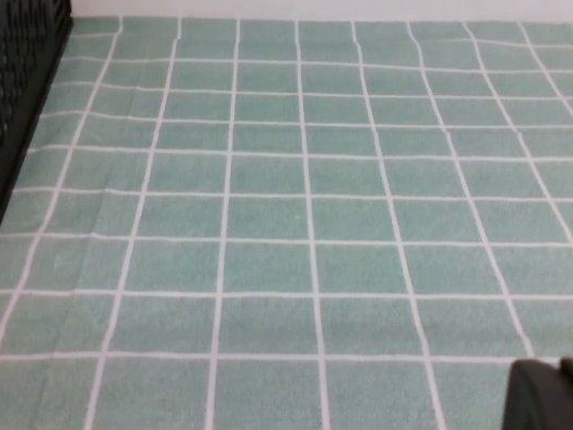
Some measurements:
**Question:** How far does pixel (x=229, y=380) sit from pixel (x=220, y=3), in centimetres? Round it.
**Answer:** 35cm.

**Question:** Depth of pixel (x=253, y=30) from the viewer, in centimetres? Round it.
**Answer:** 53cm.

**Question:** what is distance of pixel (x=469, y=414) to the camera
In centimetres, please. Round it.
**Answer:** 28cm.

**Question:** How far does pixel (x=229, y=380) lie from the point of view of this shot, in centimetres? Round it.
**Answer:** 28cm.

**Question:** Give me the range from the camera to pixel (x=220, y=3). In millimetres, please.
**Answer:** 535mm.

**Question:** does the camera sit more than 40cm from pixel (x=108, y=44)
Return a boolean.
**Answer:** True

